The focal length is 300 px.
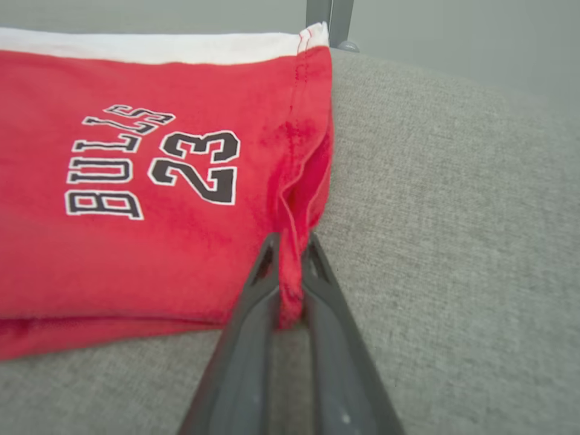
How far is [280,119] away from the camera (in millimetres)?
130

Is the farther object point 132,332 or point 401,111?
point 401,111

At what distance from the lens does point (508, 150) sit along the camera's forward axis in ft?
0.451

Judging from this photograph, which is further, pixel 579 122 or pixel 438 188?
pixel 579 122

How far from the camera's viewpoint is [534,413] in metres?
0.076

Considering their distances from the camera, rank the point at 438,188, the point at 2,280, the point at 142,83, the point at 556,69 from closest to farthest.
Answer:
the point at 2,280 < the point at 438,188 < the point at 142,83 < the point at 556,69

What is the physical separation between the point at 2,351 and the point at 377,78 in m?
0.199

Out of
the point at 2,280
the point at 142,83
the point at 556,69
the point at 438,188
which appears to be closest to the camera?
the point at 2,280

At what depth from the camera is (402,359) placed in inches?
3.25

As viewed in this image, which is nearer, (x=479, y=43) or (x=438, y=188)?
(x=438, y=188)

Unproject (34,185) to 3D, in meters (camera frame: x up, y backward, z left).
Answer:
(0.012, -0.104, 0.094)

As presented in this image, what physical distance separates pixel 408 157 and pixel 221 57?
0.109 meters

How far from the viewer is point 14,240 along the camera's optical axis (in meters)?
0.088

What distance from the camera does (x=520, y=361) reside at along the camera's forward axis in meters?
0.084

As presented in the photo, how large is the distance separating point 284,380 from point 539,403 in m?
0.067

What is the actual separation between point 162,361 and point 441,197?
0.110 m

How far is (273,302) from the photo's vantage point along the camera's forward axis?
75mm

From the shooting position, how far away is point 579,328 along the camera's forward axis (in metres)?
0.089

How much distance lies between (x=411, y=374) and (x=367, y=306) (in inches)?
0.81

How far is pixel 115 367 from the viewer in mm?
78

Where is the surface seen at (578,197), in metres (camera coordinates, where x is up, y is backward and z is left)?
(0.008, -0.122, -0.117)

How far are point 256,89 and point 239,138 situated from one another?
0.111ft

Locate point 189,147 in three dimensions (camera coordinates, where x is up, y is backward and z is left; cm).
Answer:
(2.9, -12.0, 4.1)
